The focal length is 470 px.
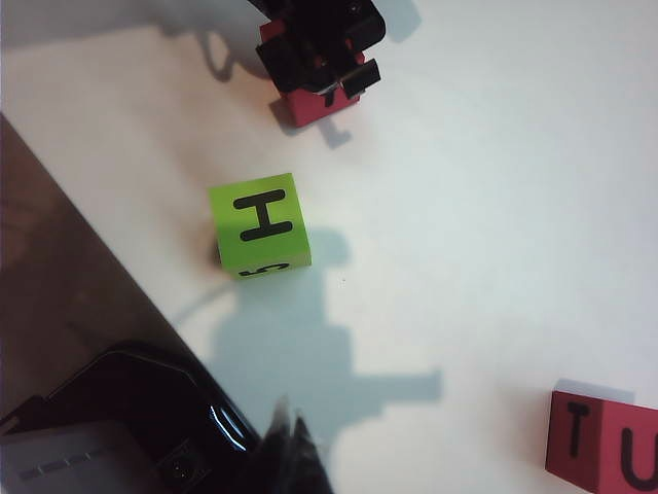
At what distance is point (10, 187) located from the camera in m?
1.057

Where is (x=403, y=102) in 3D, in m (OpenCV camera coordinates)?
(0.051, -0.106, 0.346)

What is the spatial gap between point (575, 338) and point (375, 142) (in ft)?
0.627

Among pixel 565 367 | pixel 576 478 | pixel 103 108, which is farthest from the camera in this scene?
pixel 103 108

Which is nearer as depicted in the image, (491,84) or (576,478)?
(576,478)

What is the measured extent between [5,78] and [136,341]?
0.754m

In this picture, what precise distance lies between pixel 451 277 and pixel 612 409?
117 mm

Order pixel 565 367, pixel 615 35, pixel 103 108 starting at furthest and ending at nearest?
1. pixel 615 35
2. pixel 103 108
3. pixel 565 367

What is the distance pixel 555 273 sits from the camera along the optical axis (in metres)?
0.324

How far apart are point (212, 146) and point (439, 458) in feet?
0.844

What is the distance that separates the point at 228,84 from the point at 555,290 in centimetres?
27.3

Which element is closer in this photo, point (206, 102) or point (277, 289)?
point (277, 289)

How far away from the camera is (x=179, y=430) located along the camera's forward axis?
867mm

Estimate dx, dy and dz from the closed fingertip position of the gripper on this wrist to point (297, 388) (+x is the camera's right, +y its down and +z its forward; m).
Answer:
(-0.015, 0.054, 0.204)

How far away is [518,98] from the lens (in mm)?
351

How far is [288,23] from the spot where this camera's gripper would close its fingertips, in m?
0.195

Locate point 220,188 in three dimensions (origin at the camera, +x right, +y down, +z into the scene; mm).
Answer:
(-67, -33, 275)

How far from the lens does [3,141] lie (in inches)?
42.51

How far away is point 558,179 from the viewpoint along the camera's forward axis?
1.113ft

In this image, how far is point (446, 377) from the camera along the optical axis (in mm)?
306

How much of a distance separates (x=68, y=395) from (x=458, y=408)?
843 millimetres

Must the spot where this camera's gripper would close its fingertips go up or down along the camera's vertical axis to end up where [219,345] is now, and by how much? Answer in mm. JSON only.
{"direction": "down", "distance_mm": 27}

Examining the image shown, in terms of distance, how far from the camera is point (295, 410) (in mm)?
297

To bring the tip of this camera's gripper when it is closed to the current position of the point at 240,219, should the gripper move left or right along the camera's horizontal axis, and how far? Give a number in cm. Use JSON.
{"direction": "left", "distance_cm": 4.6}

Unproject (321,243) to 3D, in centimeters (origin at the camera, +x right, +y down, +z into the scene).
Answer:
(-0.9, -0.1, 32.1)

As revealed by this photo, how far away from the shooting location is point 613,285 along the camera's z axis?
1.065 feet

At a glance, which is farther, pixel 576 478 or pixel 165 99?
pixel 165 99
